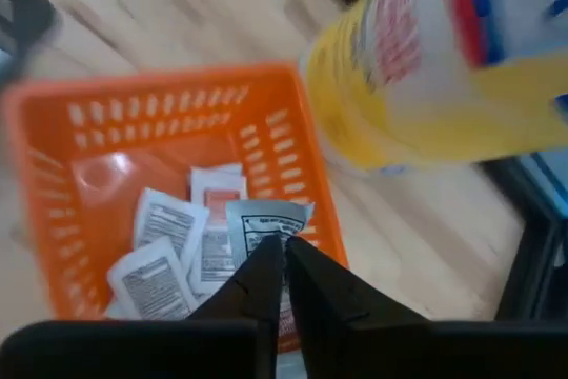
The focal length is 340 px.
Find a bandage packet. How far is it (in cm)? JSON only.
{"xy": [147, 275], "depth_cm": 15.2}
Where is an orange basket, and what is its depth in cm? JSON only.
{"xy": [112, 136], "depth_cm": 15.2}
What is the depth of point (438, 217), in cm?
25.6
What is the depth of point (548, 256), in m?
0.29
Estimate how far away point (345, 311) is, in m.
0.06
